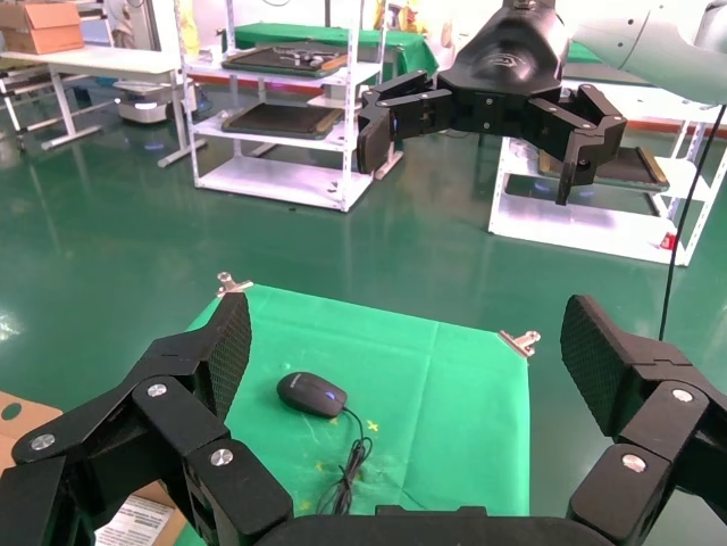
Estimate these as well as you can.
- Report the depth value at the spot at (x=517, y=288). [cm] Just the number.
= 220
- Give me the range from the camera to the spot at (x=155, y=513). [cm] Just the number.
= 58
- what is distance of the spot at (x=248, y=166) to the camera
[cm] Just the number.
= 316
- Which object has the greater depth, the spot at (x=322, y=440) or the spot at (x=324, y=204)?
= spot at (x=324, y=204)
